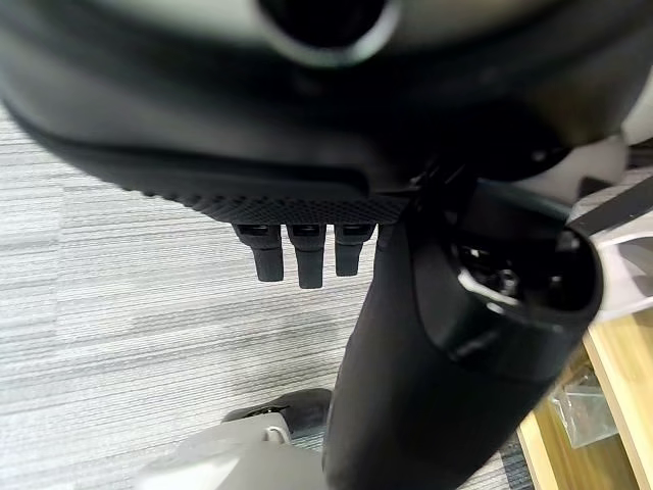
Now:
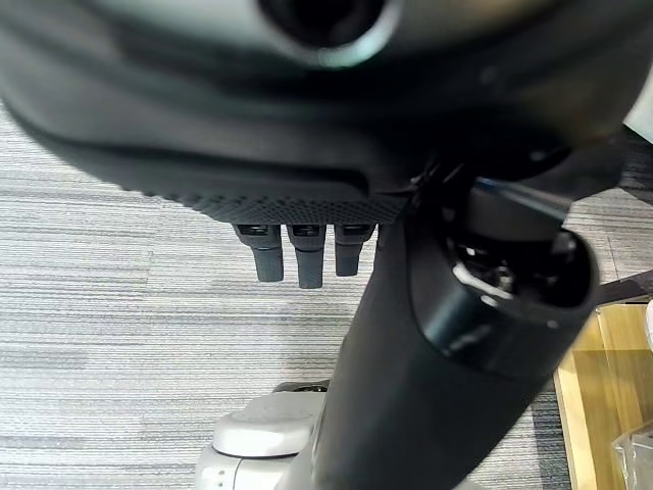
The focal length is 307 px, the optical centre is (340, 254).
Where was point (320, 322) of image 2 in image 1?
[262, 339]
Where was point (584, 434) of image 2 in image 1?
hidden
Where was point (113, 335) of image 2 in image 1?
[26, 400]
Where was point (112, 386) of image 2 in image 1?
[35, 457]
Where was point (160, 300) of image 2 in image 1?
[75, 351]
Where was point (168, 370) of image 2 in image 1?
[97, 426]
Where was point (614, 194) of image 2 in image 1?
hidden
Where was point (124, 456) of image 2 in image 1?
out of view
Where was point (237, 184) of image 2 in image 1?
on the gripper
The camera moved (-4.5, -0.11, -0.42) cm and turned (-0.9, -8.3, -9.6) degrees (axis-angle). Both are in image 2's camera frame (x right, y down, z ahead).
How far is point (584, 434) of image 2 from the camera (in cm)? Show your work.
Match in image 1: hidden, so can't triangulate
Depth ≈ 43.0 cm
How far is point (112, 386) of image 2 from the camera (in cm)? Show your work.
Match in image 1: (35, 457)
Lens distortion: too large to triangulate
Depth ≈ 52.2 cm
